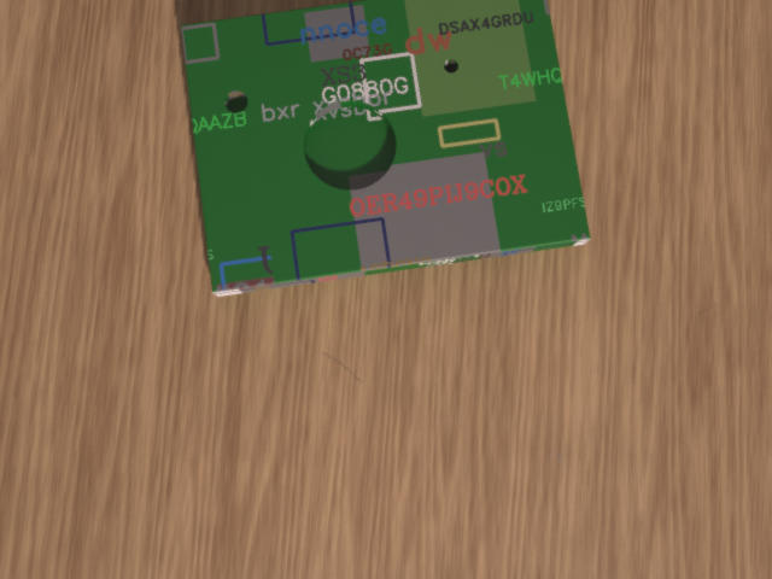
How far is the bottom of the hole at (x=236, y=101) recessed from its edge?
0.2 inches
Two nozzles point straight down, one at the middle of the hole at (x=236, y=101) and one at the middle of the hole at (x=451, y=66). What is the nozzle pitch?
2.5 inches
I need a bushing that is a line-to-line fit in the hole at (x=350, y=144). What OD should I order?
1.1 inches
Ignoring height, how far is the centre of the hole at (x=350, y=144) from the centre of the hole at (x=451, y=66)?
1.5 inches
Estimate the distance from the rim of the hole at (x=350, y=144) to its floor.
0.2 inches
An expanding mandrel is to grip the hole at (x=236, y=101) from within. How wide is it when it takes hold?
0.3 inches
